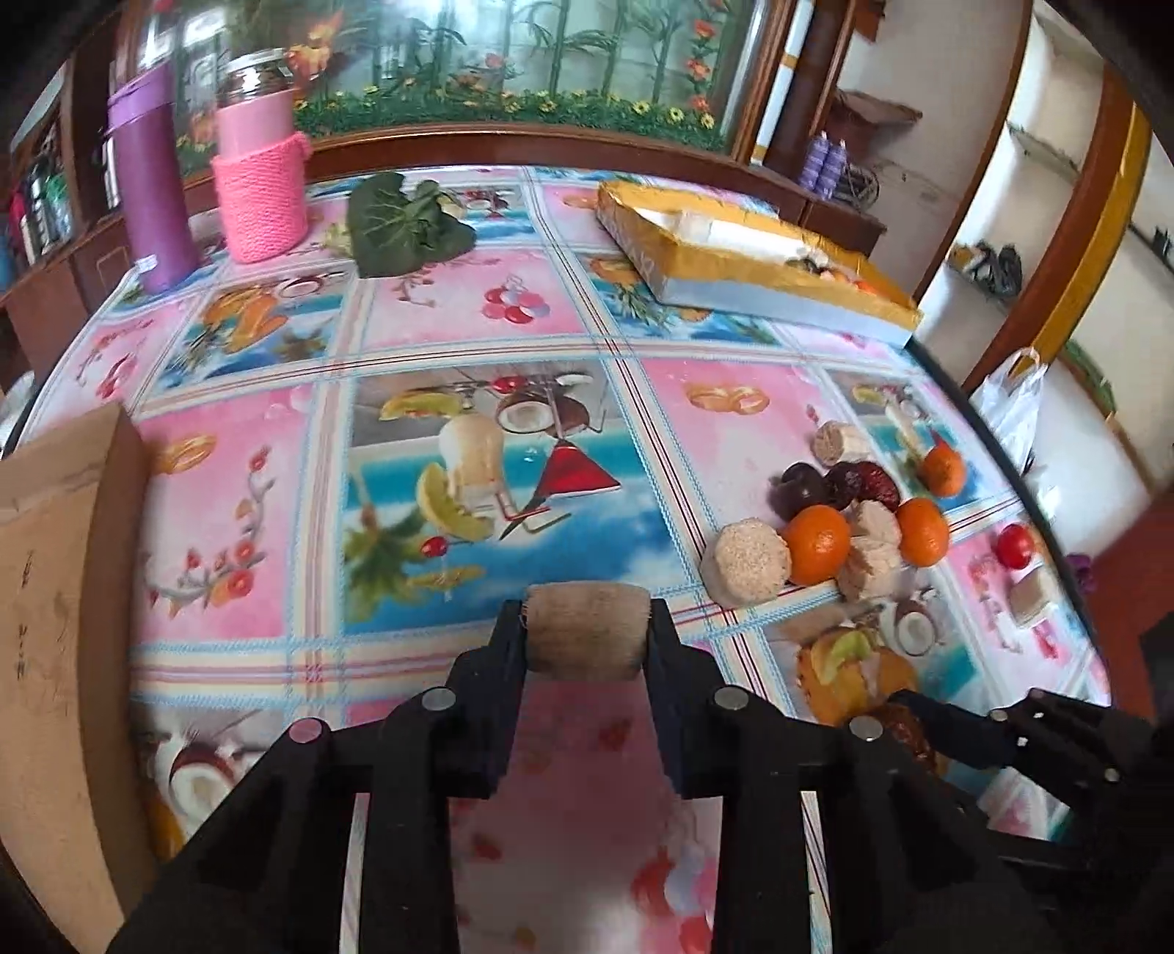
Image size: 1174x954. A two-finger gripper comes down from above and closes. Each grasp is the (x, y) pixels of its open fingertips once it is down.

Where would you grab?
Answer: [[714, 526], [761, 633]]

